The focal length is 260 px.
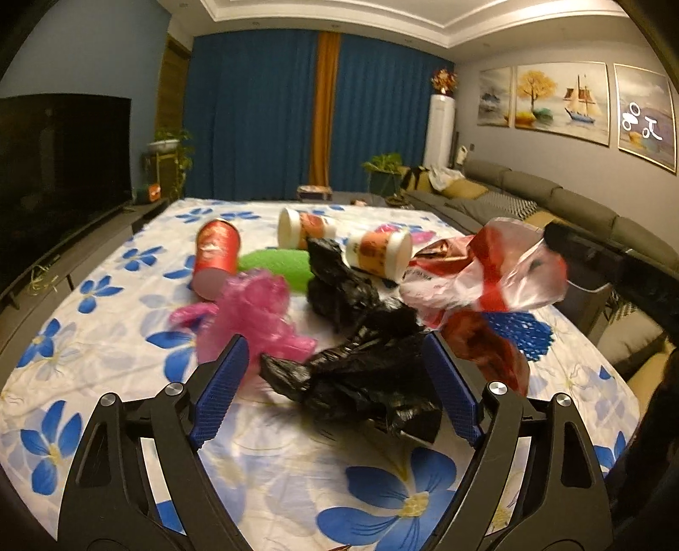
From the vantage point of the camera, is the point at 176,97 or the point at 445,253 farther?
the point at 176,97

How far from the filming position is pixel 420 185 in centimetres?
274.2

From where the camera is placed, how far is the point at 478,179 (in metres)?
2.473

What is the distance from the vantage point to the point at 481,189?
2.225 metres

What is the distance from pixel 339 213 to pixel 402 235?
0.337 meters

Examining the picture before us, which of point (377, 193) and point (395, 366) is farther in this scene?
point (377, 193)

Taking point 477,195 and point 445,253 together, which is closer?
point 445,253

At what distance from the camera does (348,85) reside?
2.756 meters

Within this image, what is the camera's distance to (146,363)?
7.15 inches

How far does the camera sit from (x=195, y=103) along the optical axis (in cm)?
248.2

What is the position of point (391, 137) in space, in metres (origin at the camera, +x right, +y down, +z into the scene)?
(0.757, -1.817, 3.179)

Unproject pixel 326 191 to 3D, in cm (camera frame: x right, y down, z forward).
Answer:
(-7.0, -58.5, 187.5)

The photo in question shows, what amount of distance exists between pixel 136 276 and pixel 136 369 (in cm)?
19.7

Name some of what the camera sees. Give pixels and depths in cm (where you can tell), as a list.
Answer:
- red cup (217, 259): 26.6 cm
- crumpled black plastic bag (352, 377): 14.8 cm
- pink bag (259, 314): 17.6 cm
- blue-flowered cloth (106, 339)

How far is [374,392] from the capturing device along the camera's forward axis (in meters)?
0.139

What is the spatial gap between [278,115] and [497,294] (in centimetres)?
344.7

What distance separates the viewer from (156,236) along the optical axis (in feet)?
1.458

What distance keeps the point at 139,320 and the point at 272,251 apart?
0.662ft
